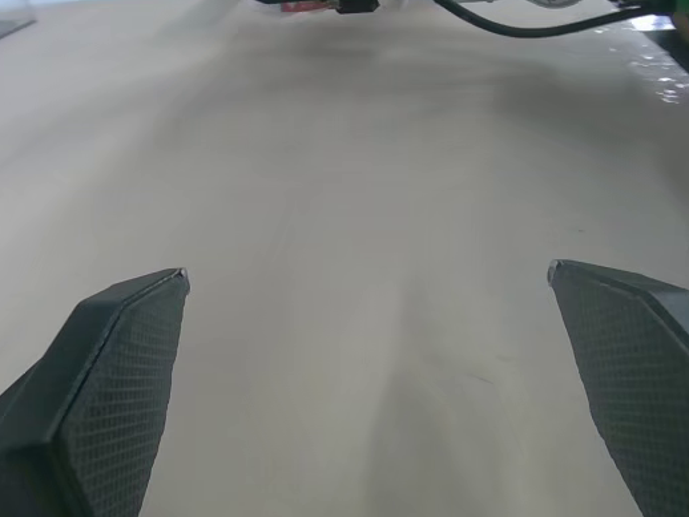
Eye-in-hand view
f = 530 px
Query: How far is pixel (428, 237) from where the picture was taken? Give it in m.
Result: About 0.203 metres.
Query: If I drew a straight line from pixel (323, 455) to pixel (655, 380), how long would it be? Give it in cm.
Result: About 8.6 centimetres.
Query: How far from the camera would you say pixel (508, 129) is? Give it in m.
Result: About 0.266 metres.
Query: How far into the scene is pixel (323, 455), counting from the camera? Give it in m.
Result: About 0.134 metres.
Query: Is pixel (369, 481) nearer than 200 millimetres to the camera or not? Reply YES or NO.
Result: YES.
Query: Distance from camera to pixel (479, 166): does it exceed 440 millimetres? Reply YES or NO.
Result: NO.
